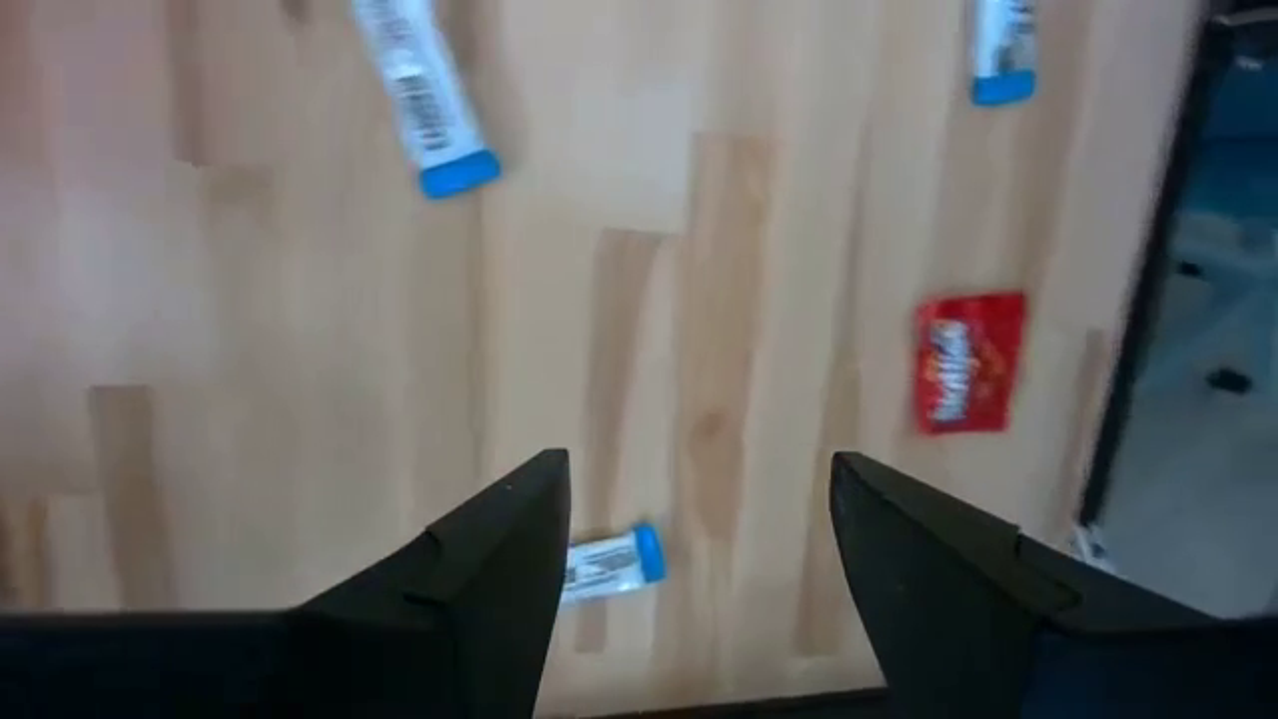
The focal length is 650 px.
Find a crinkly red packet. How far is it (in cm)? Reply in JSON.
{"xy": [969, 328], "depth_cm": 35.6}
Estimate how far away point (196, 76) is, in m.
0.263
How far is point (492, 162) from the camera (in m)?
0.285
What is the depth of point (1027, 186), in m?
0.351
